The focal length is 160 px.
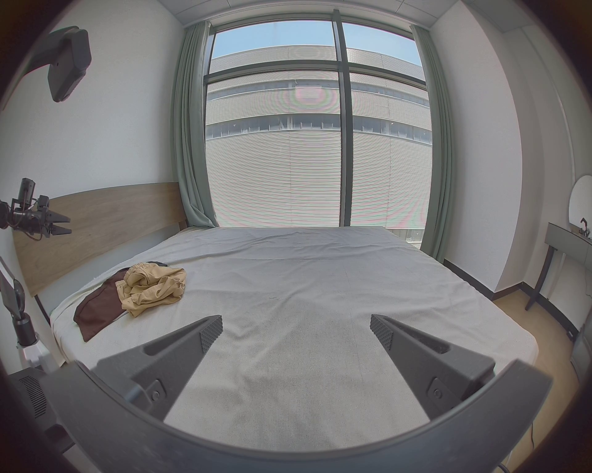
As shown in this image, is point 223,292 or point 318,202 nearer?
point 223,292

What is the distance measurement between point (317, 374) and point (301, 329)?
133 millimetres

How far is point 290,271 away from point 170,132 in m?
1.793

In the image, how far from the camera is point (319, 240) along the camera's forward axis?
41.97 inches

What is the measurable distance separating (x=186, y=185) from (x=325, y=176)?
1.334 meters

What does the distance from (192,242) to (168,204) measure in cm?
55.6

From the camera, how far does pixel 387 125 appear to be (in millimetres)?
1178

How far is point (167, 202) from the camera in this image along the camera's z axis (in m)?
1.193

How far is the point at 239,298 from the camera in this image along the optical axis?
517 millimetres

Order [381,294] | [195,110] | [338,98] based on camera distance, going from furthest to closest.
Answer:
1. [338,98]
2. [195,110]
3. [381,294]

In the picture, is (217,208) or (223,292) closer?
(223,292)

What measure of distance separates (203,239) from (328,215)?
1.157 metres

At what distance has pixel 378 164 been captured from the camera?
1294 mm

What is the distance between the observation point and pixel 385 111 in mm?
1139

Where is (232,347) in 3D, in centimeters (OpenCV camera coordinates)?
(-15.7, 27.8, 33.4)

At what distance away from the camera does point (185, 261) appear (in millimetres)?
761

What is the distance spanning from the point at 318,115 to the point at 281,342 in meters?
1.705

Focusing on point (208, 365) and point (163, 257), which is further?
point (163, 257)

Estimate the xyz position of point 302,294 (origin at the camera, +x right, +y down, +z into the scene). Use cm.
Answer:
(2.6, 20.0, 53.6)

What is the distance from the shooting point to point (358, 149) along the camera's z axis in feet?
4.153

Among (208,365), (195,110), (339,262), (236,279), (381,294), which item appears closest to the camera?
(208,365)

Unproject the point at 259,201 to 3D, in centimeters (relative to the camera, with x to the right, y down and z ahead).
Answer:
(-34.9, -33.9, 150.6)

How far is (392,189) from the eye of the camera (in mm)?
1348
